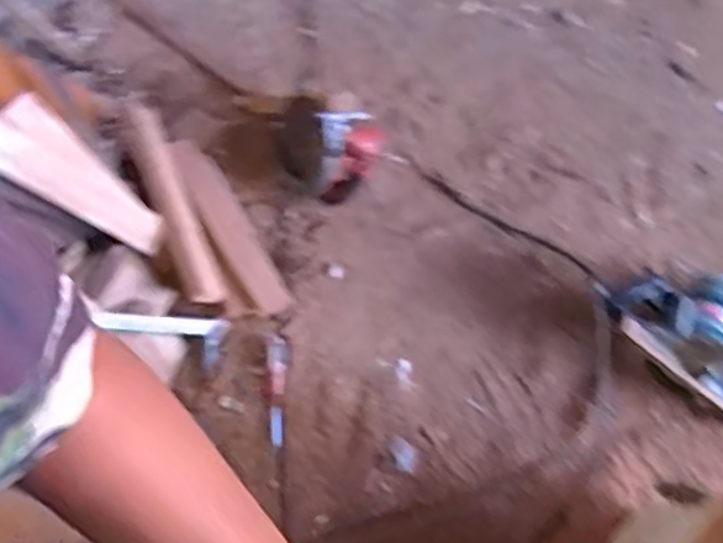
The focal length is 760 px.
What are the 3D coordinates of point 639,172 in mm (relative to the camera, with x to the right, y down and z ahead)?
(591, -211, 1618)

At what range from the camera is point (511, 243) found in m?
1.520

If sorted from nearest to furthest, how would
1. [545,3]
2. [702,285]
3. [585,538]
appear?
1. [585,538]
2. [702,285]
3. [545,3]

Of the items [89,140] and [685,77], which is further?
[685,77]

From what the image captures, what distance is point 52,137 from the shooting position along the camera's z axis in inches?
52.01

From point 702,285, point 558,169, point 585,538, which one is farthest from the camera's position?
point 558,169

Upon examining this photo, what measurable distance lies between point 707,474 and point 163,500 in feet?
3.935

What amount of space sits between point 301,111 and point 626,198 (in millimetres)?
693

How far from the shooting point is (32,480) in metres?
0.352

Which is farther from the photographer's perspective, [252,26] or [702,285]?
[252,26]

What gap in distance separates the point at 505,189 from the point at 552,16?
51.6 centimetres

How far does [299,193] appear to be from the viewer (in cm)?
157.6

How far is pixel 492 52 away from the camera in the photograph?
175.4cm

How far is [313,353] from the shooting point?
144.7 centimetres

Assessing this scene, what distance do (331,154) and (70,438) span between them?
1133mm

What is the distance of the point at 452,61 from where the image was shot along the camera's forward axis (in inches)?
68.38

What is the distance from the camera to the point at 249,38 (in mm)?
1810

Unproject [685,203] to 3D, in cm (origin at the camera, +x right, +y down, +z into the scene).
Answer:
(67.0, -14.2, 157.9)

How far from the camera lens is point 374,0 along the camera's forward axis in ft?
5.963

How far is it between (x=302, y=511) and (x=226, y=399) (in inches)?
9.75

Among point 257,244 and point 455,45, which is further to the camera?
point 455,45

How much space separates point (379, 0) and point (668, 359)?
3.473ft

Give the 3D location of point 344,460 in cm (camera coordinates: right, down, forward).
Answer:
(-3.0, 34.3, 138.6)
